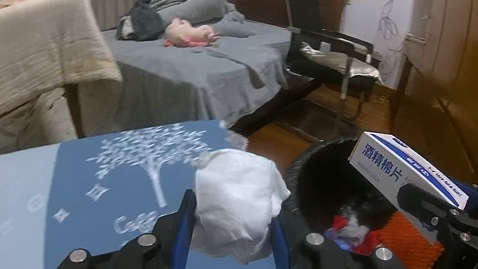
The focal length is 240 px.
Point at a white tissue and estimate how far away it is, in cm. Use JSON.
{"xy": [241, 190], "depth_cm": 9.5}
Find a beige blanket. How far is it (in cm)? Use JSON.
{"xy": [37, 64], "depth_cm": 45.5}
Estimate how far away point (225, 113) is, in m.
1.035
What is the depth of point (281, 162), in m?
1.178
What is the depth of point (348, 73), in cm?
105.0
